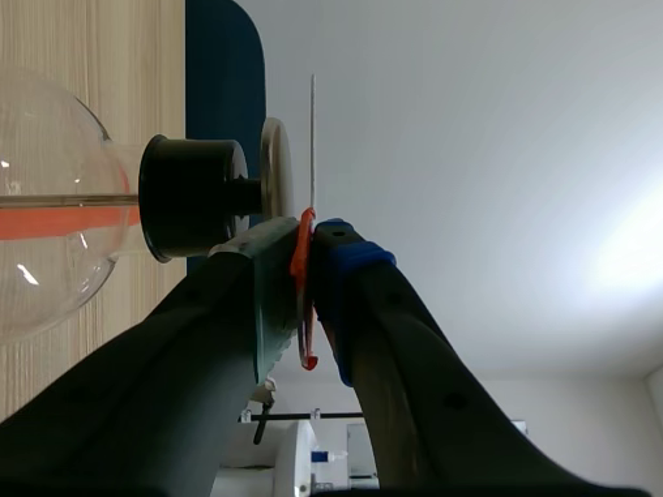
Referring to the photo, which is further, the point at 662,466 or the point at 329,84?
the point at 662,466

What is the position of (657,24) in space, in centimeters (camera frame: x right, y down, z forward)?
(64.3, -44.3, 94.6)

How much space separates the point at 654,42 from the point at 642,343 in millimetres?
1610

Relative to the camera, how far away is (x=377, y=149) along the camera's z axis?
124.0cm

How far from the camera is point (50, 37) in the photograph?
29.9 centimetres

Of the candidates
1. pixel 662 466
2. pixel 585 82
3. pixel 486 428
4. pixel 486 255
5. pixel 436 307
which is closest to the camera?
pixel 486 428

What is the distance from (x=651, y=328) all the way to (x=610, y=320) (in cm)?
22.5

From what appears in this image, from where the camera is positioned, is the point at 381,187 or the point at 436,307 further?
the point at 436,307

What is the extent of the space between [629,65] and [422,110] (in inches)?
17.58

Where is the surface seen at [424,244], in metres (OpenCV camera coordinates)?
(0.289, -0.013, 1.572)

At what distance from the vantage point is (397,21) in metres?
0.967

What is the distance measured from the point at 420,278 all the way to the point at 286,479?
1032mm

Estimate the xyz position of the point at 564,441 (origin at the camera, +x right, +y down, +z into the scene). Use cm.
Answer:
(111.0, 92.1, 241.1)

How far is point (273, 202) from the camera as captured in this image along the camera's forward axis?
0.141 meters

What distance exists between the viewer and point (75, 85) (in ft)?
1.077

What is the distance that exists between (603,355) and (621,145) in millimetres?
1410

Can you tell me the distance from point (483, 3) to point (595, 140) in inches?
19.24

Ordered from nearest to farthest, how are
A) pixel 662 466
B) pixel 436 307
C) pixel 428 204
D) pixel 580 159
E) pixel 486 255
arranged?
1. pixel 580 159
2. pixel 428 204
3. pixel 486 255
4. pixel 436 307
5. pixel 662 466

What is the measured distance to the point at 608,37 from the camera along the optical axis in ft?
3.195

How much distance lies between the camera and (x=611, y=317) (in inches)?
77.34

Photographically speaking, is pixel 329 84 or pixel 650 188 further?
pixel 650 188

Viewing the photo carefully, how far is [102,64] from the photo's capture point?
36.5 cm

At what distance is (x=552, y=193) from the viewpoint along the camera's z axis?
4.459 feet
